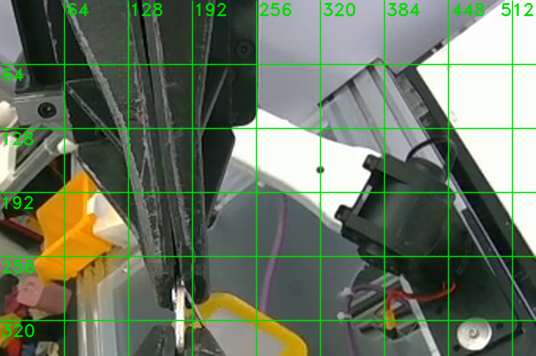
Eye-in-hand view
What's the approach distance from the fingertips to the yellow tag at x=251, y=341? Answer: About 1.0 centimetres, forward only.
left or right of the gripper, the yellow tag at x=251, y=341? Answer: I'm going with right.
